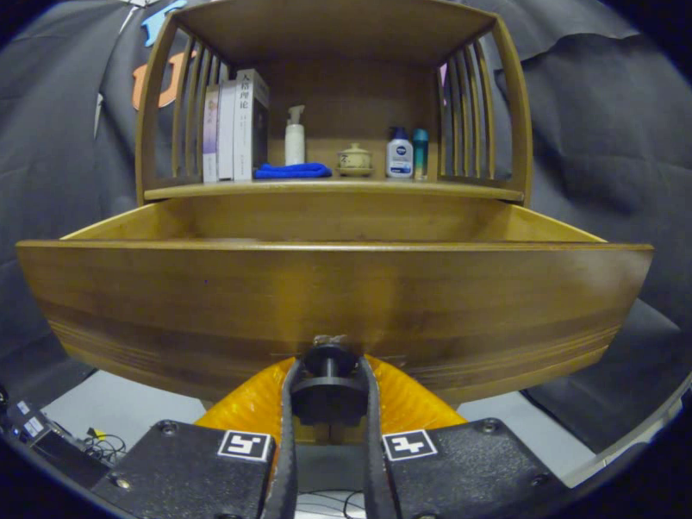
If I'm looking through this camera, how far away is the wooden drawer near x=333, y=301, in cm? Return JSON.
Answer:
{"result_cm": 13.8}
which is deeper the countertop near x=334, y=186 or the spot at x=215, y=248
Return JSON.
Answer:
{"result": "countertop near x=334, y=186"}
What's the depth of the spot at x=296, y=185 in this frame, in cm? Return JSON.
Answer:
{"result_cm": 36.1}
Is the separation between the spot at x=520, y=184 and the camera under 17 cm? Return JSON.
Answer:
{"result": false}
Camera-to-spot at x=511, y=321 range, in cm? Return JSON.
Answer:
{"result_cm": 15.2}
How far apart, point to point, are the spot at x=296, y=185 and the spot at x=231, y=218, in cm? Return JSON.
Answer:
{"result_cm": 12.1}
which one is more distant the spot at x=316, y=393 or the spot at x=321, y=262
Return JSON.
Answer:
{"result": "spot at x=321, y=262"}
